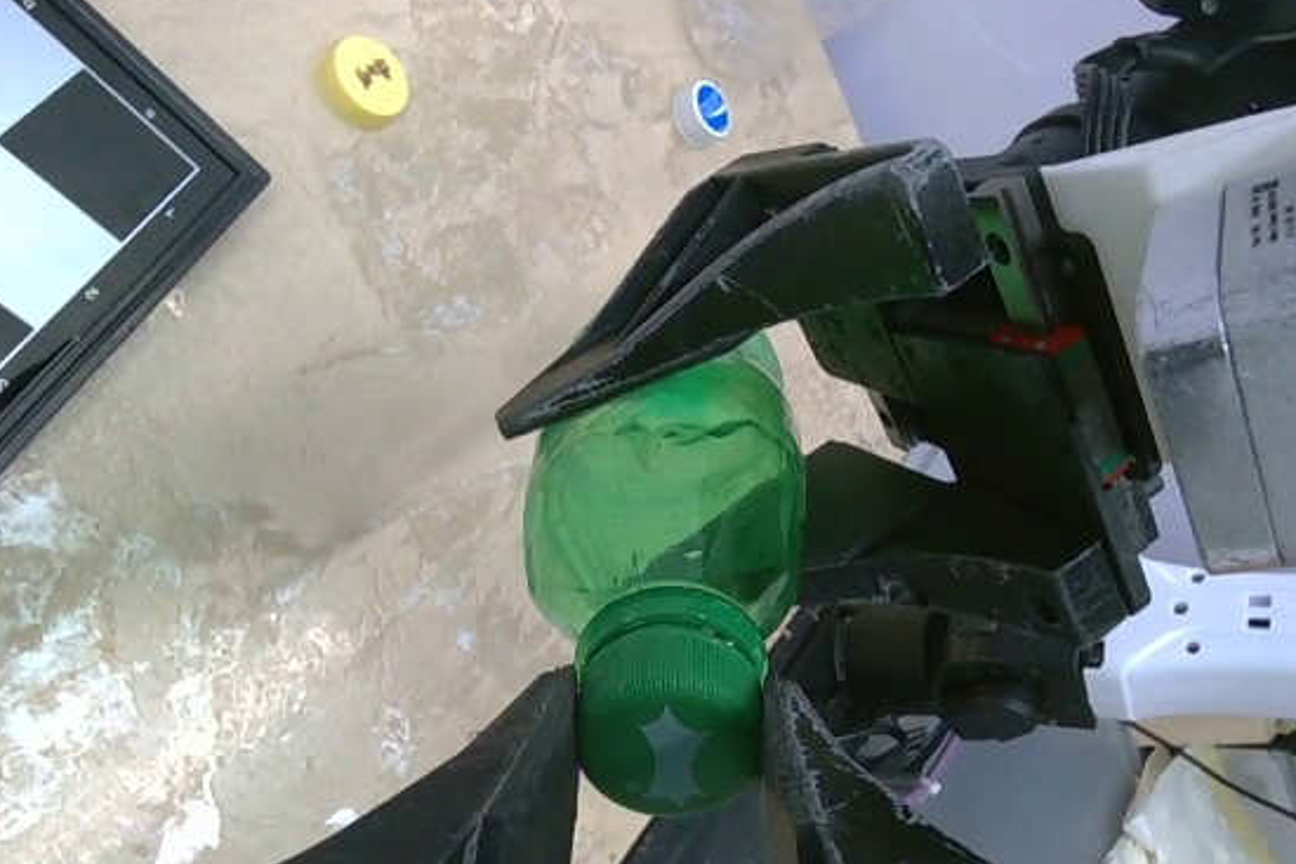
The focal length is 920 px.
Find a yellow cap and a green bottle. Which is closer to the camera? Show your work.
Yellow cap: pixel (364, 76), depth ≈ 33.1 cm
Green bottle: pixel (668, 493), depth ≈ 17.6 cm
Compare the depths: 17.6 < 33.1
Answer: green bottle
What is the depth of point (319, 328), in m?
0.32
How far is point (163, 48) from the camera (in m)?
0.29
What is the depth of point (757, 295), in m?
0.17
